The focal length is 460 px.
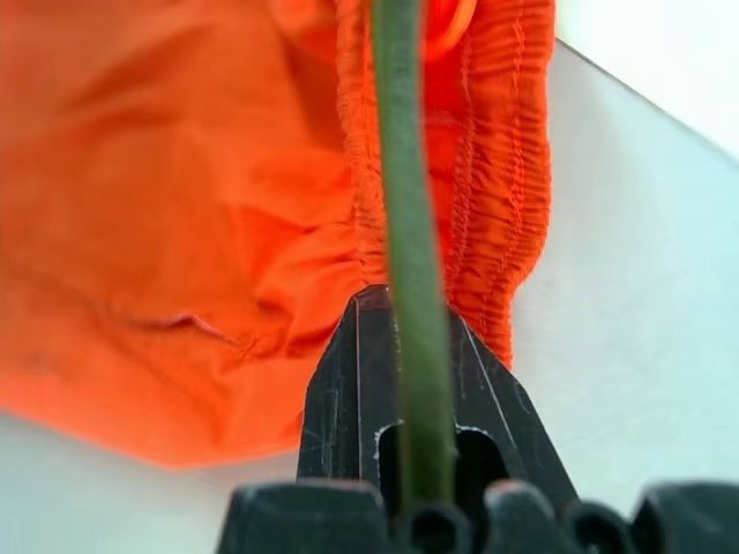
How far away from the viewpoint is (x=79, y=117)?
160mm

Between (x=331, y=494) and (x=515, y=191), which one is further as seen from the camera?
(x=515, y=191)

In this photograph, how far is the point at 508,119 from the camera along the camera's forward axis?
108 mm

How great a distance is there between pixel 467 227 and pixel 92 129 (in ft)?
0.448

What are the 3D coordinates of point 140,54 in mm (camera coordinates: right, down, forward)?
(-81, -80, 163)

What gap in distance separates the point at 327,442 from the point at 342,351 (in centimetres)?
1.5

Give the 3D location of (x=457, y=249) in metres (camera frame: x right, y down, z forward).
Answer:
(0.023, -0.006, 0.110)

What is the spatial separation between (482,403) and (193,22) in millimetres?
169

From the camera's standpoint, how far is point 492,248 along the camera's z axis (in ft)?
0.353

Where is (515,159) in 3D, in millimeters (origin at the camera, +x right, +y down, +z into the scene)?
(36, -28, 108)

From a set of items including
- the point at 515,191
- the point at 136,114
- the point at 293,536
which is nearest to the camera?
the point at 293,536

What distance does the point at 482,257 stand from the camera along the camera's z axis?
10.8cm

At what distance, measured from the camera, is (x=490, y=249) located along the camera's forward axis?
4.25 inches

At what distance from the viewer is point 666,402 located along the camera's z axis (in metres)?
0.181

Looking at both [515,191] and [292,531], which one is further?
[515,191]

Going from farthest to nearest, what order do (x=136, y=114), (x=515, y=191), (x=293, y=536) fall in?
(x=136, y=114) > (x=515, y=191) > (x=293, y=536)

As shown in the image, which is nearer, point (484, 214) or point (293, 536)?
point (293, 536)

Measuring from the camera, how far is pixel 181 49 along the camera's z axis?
16.4 centimetres

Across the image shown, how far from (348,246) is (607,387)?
127mm

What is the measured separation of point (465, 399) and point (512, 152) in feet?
0.223

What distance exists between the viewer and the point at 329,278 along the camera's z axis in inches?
4.75

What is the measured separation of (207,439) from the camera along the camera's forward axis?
12.5cm
